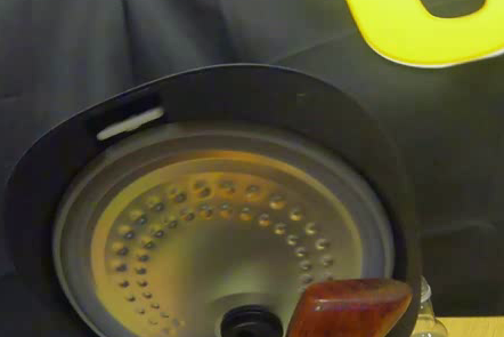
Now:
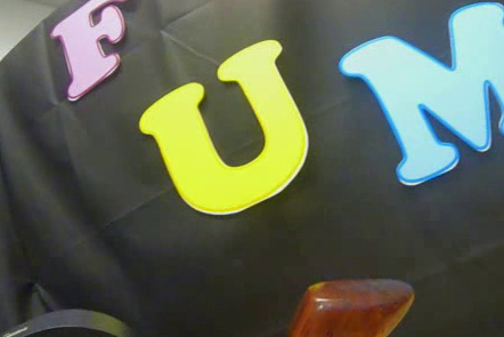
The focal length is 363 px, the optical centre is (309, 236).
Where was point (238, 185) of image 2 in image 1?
[446, 39]
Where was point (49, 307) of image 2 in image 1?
hidden
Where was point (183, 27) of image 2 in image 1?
out of view
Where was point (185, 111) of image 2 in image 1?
out of view
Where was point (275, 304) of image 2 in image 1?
[466, 196]
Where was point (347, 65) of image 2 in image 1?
out of view
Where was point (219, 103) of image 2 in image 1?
out of view
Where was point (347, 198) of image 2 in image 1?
out of view
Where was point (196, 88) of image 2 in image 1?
out of view
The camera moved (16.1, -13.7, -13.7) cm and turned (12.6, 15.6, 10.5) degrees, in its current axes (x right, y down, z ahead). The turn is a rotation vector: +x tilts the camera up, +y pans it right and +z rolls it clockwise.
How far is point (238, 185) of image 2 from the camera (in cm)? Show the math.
Match in image 1: (446, 39)
Lens distortion: too large to triangulate
Depth ≈ 69.0 cm
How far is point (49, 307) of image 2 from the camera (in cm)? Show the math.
Match in image 1: hidden, so can't triangulate
Depth ≈ 81.2 cm
